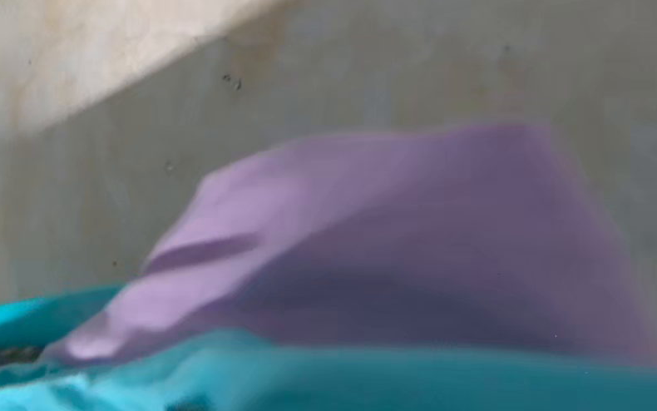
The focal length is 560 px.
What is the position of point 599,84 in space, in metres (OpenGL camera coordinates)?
(0.070, 0.032, -0.177)

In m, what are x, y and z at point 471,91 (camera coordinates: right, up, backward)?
(0.041, 0.034, -0.192)

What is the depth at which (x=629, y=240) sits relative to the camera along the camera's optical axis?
179 millimetres

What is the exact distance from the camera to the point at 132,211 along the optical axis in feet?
0.870

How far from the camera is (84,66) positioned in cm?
27.3

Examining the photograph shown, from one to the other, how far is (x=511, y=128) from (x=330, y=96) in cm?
6.0

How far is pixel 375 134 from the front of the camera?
207 mm

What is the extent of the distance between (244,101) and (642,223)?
5.15 inches

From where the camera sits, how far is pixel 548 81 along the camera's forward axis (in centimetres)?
18.3

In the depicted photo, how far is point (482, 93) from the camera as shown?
0.624 ft

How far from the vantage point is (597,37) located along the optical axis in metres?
0.176

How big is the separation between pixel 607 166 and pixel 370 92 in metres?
0.069

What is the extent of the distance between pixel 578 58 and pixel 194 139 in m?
0.142

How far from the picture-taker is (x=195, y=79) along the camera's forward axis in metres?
0.240

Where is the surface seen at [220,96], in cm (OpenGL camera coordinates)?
(-4.6, 4.4, -23.5)

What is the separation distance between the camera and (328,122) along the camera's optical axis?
21.4cm
